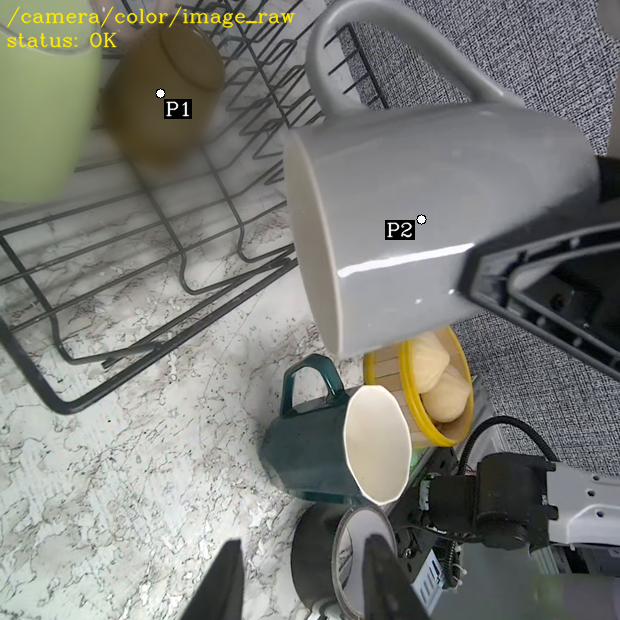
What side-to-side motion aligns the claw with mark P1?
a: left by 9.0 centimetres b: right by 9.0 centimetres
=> a
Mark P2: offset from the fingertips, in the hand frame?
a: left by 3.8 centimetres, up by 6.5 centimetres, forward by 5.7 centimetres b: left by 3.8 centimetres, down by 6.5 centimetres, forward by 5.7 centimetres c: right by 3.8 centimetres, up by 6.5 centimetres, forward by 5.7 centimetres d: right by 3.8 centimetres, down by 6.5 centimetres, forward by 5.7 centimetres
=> c
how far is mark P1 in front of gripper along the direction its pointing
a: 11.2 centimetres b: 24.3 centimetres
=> b
